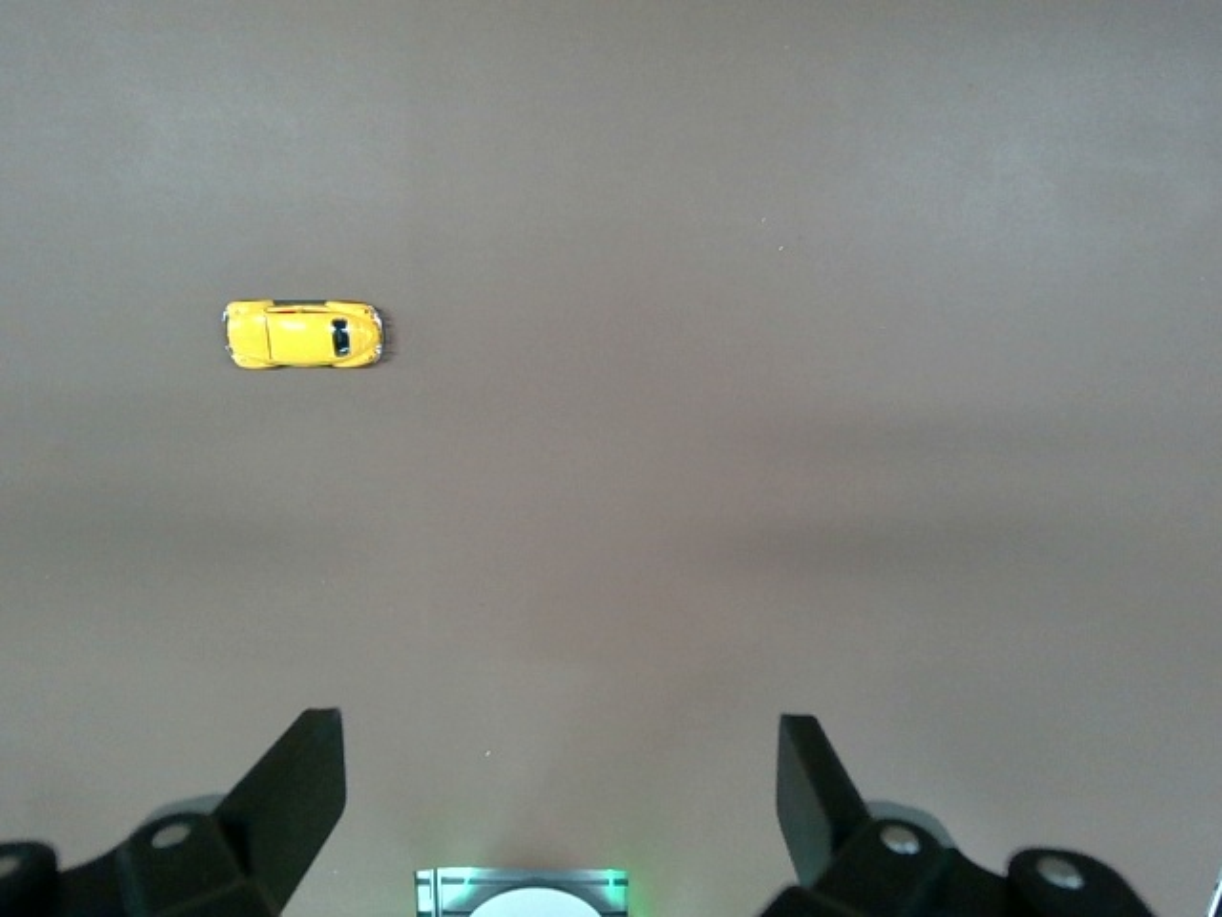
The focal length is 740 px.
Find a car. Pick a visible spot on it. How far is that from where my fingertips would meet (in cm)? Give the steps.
Where the fingertips would meet: at (567, 730), depth ~ 16.4 cm
Car: at (302, 335), depth ~ 50.2 cm
Forward = object depth - fingertip depth = 50.2 - 16.4 = 33.8 cm
Right of the fingertips ~ -20.3 cm
Down from the fingertips ~ -14.6 cm
Straight-line distance = sqrt(forward**2 + right**2 + down**2) = sqrt(33.8**2 + (-20.3)**2 + (-14.6)**2) = 42.0 cm
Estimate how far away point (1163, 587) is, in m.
0.612
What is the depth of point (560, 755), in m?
0.640
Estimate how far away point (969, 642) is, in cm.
62.1
